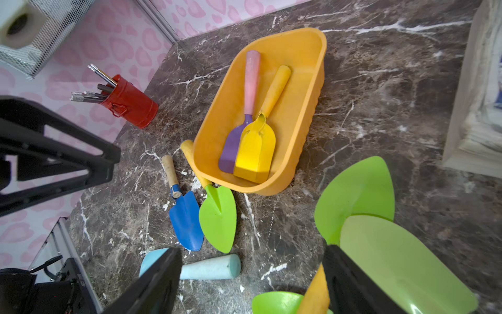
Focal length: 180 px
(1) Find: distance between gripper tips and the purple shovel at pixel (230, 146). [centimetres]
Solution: 23.0cm.
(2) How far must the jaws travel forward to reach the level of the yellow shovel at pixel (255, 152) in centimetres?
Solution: 18.2cm.
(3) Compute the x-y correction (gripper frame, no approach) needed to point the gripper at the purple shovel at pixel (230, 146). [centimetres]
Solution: 3.4cm to the left, 3.6cm down.
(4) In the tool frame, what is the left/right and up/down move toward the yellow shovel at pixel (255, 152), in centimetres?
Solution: 0.8cm to the right, 2.6cm down.
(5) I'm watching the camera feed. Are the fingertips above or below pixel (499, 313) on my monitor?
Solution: Above.
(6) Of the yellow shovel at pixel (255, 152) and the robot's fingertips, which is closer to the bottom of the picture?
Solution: The robot's fingertips.
